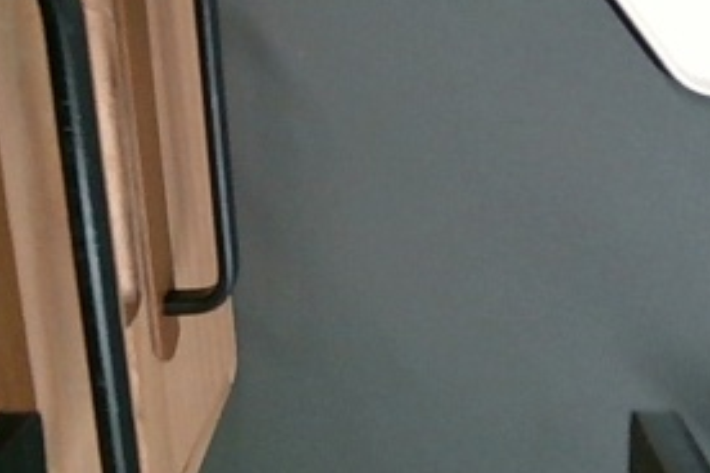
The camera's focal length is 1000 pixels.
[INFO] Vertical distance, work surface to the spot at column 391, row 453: 0 inches
